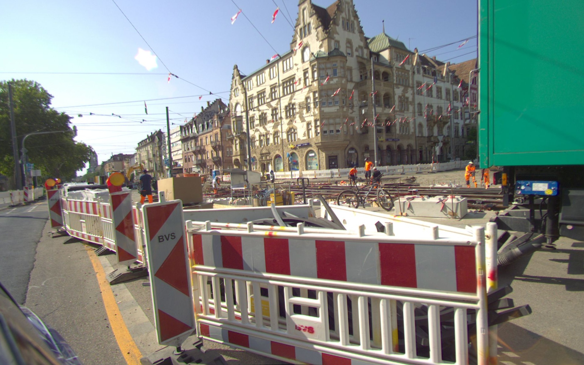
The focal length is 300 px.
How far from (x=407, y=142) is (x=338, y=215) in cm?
4231

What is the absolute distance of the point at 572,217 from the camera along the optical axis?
9.60ft

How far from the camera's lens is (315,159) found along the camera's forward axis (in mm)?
43594

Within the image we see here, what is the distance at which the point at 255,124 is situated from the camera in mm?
55185

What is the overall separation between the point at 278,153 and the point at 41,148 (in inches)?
1432

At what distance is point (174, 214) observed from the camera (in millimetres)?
10738

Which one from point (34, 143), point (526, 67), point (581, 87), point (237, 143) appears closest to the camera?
point (581, 87)

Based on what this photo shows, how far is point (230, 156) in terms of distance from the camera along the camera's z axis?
225ft

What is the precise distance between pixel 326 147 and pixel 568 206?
37384mm

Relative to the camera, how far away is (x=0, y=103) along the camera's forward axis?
4587 cm

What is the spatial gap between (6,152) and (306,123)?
43.8 m

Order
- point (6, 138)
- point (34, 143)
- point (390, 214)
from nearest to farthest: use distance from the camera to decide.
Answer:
point (390, 214) → point (6, 138) → point (34, 143)

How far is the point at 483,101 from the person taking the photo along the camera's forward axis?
3.14 m

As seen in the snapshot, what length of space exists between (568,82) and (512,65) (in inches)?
18.5

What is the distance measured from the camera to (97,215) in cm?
631

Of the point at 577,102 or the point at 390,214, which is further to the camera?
the point at 390,214

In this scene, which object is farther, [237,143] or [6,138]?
[237,143]

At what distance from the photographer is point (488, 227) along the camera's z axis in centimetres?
442

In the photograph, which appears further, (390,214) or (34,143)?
(34,143)

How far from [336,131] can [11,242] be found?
36.0m

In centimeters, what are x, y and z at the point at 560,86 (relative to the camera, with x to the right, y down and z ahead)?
(247, -83, 274)

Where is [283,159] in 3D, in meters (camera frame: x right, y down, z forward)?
(-0.56, -3.48, 48.67)

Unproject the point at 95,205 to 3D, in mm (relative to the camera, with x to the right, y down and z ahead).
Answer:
(-3974, 486, 6268)
